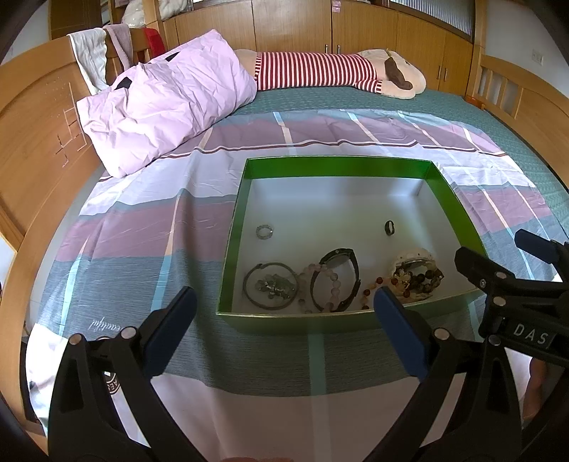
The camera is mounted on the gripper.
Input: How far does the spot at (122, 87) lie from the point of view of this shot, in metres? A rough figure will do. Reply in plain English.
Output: 0.38 m or so.
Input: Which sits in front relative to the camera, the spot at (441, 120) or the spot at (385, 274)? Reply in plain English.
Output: It looks like the spot at (385, 274) is nearer.
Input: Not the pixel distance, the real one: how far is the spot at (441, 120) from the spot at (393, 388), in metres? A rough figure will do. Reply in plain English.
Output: The distance is about 0.72 m.
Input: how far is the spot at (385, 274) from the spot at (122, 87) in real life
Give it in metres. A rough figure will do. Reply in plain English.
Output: I'd say 0.73 m.
